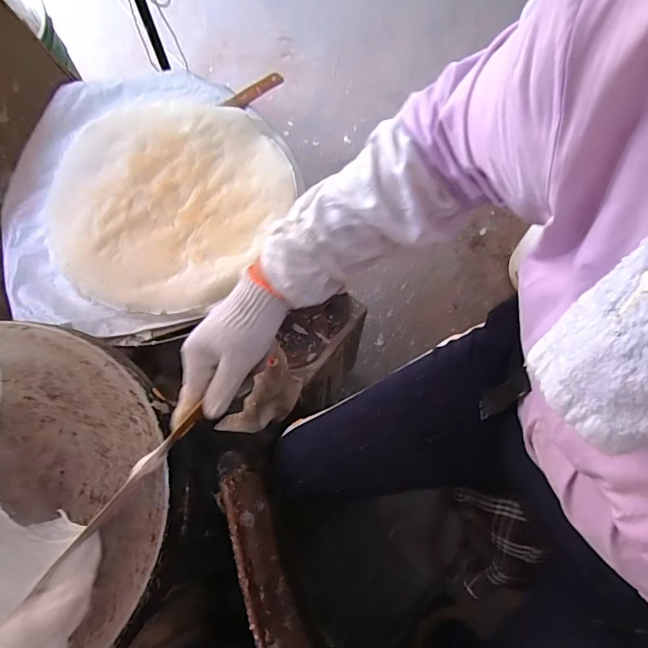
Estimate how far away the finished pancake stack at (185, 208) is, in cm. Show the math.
Opposite edges: (48, 197), (296, 197)
Real span ≈ 39.1 cm
Apparent span = 296 − 48 = 248 px
Focal length ≈ 450 px
Distance from the camera = focal length × real span ÷ apparent span = 450 × 39.1 ÷ 248 = 70.9 cm
